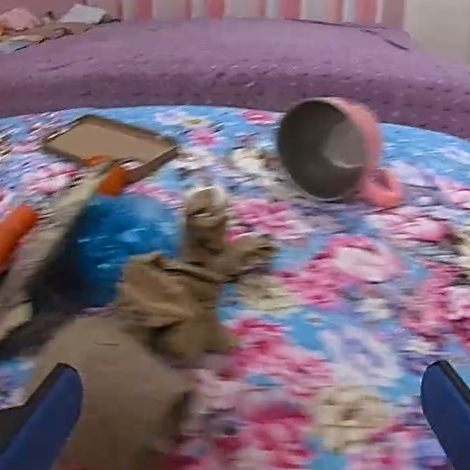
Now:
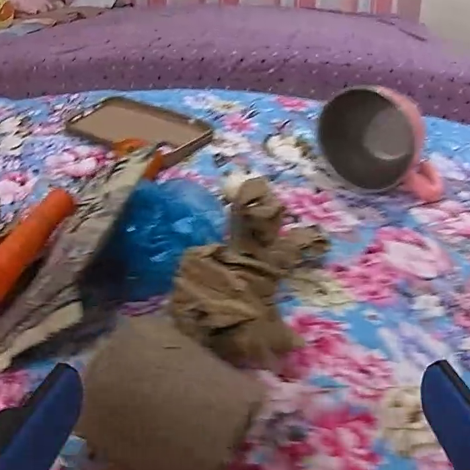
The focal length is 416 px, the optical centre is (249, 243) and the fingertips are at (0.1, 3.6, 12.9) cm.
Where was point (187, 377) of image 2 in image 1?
[125, 375]
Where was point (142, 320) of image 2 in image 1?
[90, 321]
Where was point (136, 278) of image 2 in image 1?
[91, 286]
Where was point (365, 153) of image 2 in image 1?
[323, 162]
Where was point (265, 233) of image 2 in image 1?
[210, 241]
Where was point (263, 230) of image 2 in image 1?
[208, 239]
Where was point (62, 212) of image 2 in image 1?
[26, 226]
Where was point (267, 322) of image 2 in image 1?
[200, 323]
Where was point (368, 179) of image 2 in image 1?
[325, 188]
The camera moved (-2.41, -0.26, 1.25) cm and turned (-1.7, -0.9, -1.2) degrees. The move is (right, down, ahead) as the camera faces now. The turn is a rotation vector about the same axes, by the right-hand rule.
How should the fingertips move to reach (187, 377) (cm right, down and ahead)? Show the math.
In image 1: (125, 375)
Lens distortion: too large to triangulate
Estimated depth ≈ 12.2 cm
Right of the camera ≈ -1.9 cm
Down from the camera ≈ 4.1 cm
From the fingertips = (right, down, depth) − fingertips = (-1.9, 4.1, 12.2) − (0.1, 3.6, 12.9) = (-2.0, 0.5, -0.7) cm
Would the fingertips close on that exact spot? maybe
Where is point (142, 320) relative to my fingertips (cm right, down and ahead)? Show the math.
In image 1: (90, 321)
Lens distortion: too large to triangulate
Estimated depth ≈ 14.0 cm
Right of the camera = (x − centre x) × depth / focal length = (142 − 249) × 14.0 / 416 = -3.6 cm
Down from the camera = (y − centre y) × depth / focal length = (320 − 243) × 14.0 / 416 = 2.6 cm
From the fingertips = (right, down, depth) − fingertips = (-3.6, 2.6, 14.0) − (0.1, 3.6, 12.9) = (-3.7, -1.0, 1.1) cm
Would the fingertips close on that exact spot? maybe
